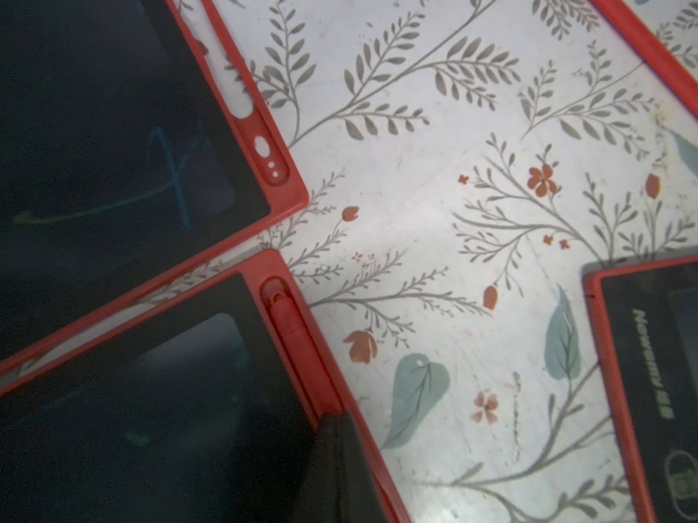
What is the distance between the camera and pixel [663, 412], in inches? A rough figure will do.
4 inches
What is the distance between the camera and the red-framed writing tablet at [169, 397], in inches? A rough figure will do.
4 inches
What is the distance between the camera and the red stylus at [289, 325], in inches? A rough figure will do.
4 inches
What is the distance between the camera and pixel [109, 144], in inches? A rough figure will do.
4 inches
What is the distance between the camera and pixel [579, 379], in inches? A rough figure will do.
4 inches
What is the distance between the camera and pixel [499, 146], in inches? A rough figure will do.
5 inches
